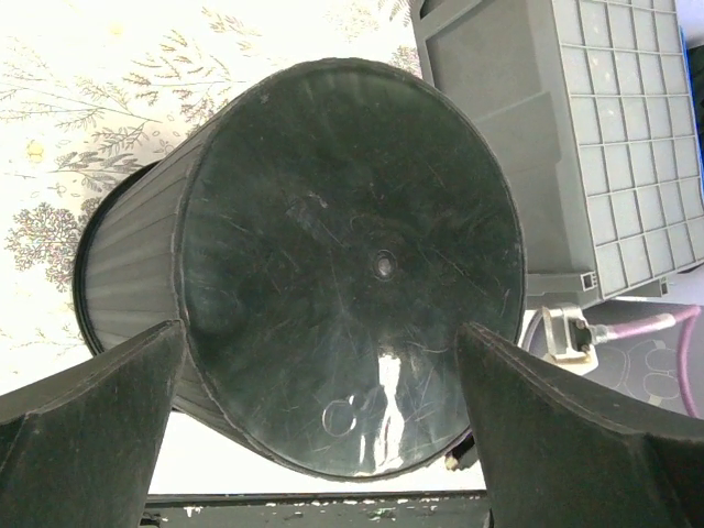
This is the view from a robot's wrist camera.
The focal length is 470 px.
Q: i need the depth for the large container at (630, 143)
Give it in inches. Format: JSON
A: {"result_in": 20.7}
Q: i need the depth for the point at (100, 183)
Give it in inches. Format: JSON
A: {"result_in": 15.4}
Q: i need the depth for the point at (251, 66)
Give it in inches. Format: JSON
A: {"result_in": 18.7}
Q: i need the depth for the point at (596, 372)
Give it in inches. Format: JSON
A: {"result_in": 22.8}
